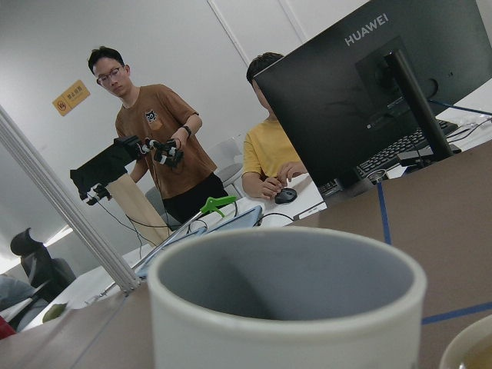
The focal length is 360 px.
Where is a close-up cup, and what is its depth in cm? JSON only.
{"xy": [284, 300], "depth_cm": 15.4}
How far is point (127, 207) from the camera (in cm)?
180.7
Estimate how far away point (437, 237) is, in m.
0.541
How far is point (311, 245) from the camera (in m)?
0.147
